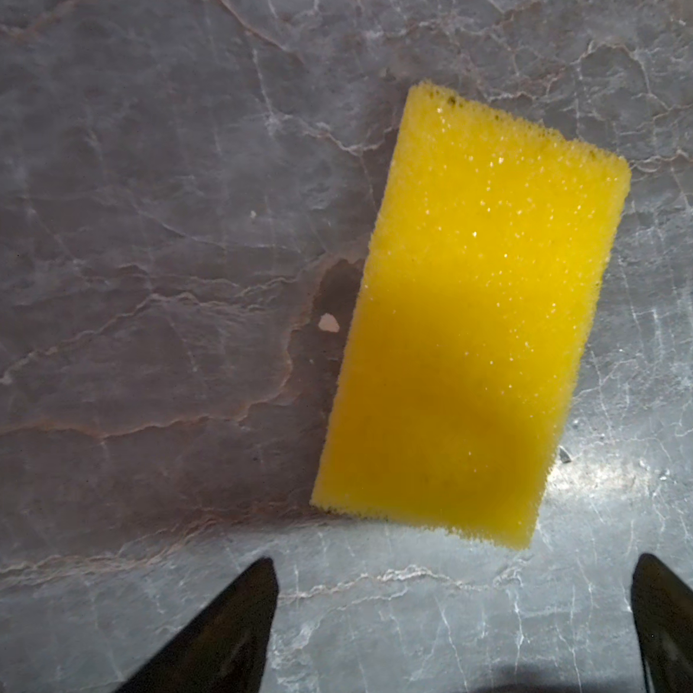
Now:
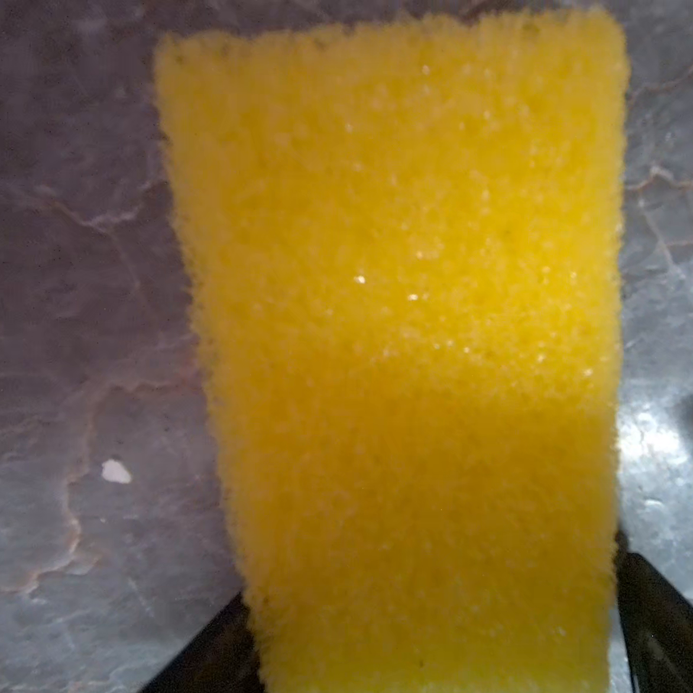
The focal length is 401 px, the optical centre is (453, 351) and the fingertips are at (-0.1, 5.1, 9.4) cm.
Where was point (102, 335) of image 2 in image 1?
[340, 223]
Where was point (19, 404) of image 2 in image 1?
[269, 268]
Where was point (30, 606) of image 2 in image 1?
[237, 433]
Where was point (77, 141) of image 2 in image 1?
[350, 98]
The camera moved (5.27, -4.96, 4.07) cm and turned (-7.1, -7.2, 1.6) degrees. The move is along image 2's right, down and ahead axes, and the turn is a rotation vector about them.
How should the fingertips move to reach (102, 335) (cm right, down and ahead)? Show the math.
Match in image 1: (340, 223)
Lens distortion: small
Without the rotation = (340, 223) rotated by (7.1, 7.2, -1.6) degrees = (385, 173)
Shift in x = 385 - 102 = 283 px
Pixels from centre = 385 - 453 = -68 px
Depth = (focal length * move right - pixels from centre * move ahead) / shift = (401 * 5.27 - (-68) * 4.07) / 283 = (2113.27 - (-276.76)) / 283 = 2390.03 / 283 = 8.4 cm
Right of the camera = (x - centre x) * depth / focal length = (102 - 453) * 8.4 / 401 = -7.4 cm
Down from the camera = (y - centre y) * depth / focal length = (335 - 351) * 8.4 / 401 = -0.3 cm
From the fingertips = (right, down, depth) - fingertips = (-7.4, -0.3, 8.4) - (-0.1, 5.1, 9.4) = (-7.3, -5.4, -1.0) cm
If I closed now, would that point be between the fingertips? no
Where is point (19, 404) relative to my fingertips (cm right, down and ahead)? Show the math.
Match in image 1: (269, 268)
Lens distortion: small
Without the rotation = (269, 268) rotated by (7.1, 7.2, -1.6) degrees = (319, 224)
Shift in x = 319 - 19 = 300 px
Pixels from centre = 319 - 453 = -134 px
Depth = (focal length * move right - pixels from centre * move ahead) / shift = (401 * 5.27 - (-134) * 4.07) / 300 = (2113.27 - (-545.38)) / 300 = 2658.65 / 300 = 8.9 cm
Right of the camera = (x - centre x) * depth / focal length = (19 - 453) * 8.9 / 401 = -9.6 cm
Down from the camera = (y - centre y) * depth / focal length = (404 - 351) * 8.9 / 401 = 1.2 cm
From the fingertips = (right, down, depth) - fingertips = (-9.6, 1.2, 8.9) - (-0.1, 5.1, 9.4) = (-9.5, -3.9, -0.5) cm
If I closed now, would that point be between the fingertips? no
